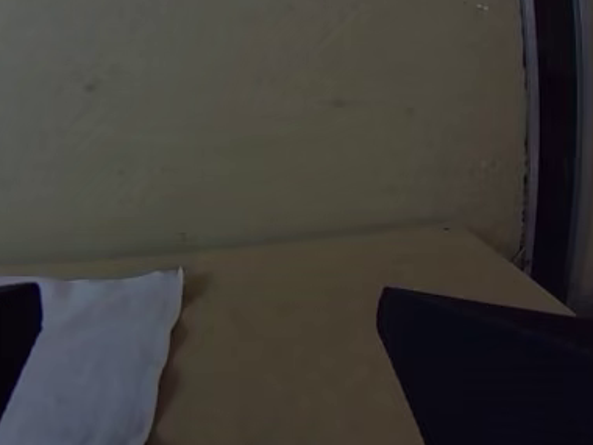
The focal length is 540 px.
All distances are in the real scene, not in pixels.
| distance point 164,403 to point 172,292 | 0.152 meters. |
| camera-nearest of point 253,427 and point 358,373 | Point 253,427. |
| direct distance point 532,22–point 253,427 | 0.524 meters. |
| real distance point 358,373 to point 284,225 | 0.265 meters. |
